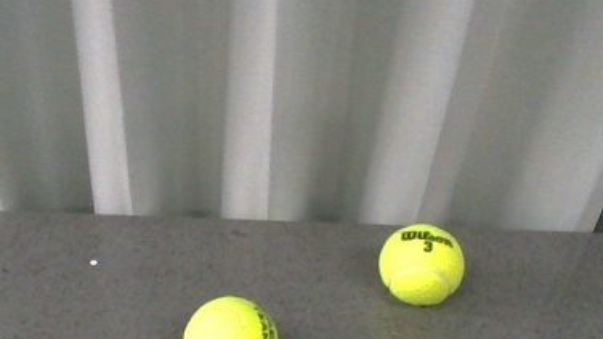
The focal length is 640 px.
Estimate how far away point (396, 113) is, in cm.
59.1
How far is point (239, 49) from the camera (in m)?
0.556
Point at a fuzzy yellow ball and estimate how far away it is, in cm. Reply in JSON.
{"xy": [422, 257], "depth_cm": 52.1}
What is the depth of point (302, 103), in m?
0.583
